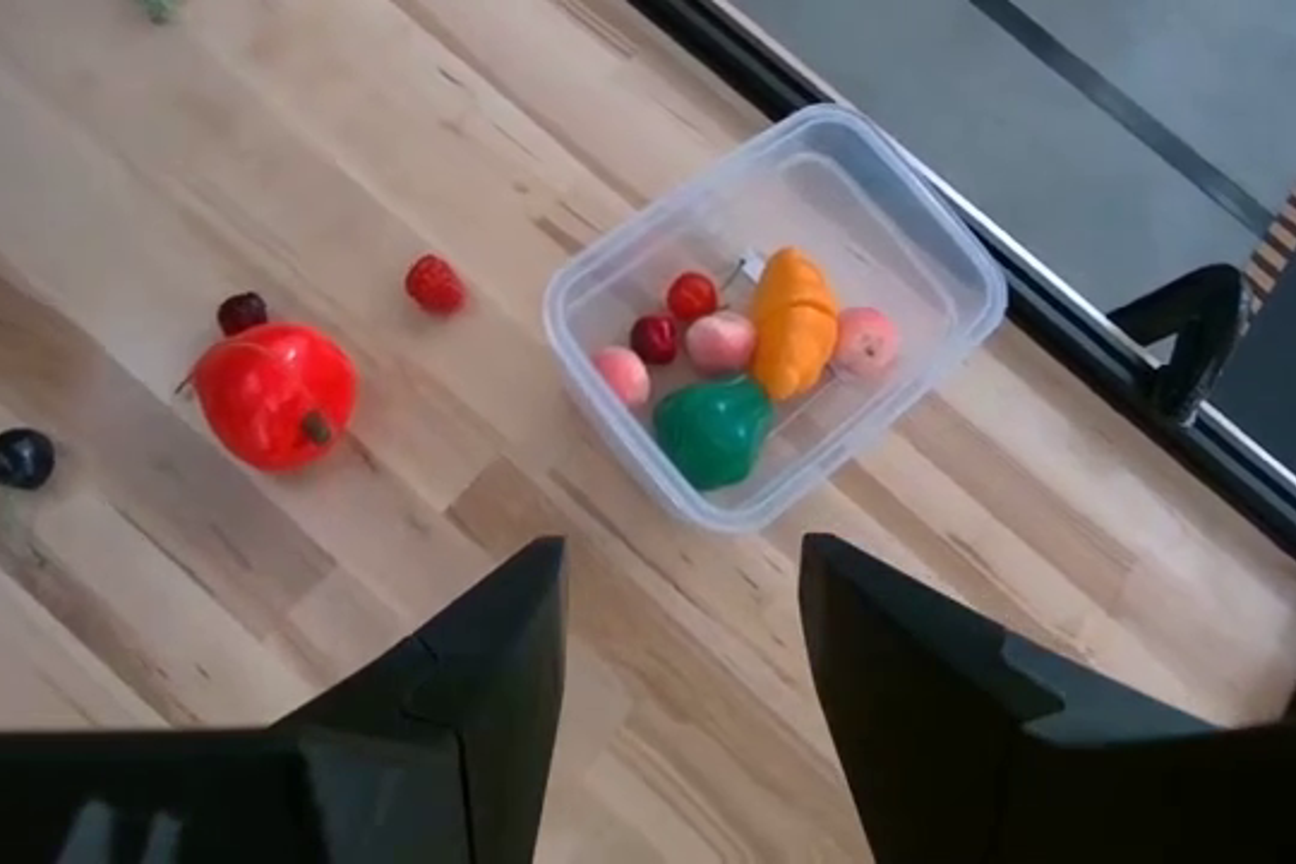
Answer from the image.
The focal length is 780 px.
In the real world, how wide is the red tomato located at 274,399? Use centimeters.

around 5.8 cm

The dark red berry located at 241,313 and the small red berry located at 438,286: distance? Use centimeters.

around 8.4 cm

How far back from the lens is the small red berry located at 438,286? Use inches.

around 13.8 in

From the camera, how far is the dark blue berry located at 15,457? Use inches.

around 11.9 in

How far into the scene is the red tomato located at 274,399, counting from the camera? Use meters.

around 0.296 m

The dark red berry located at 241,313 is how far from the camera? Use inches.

around 13.1 in

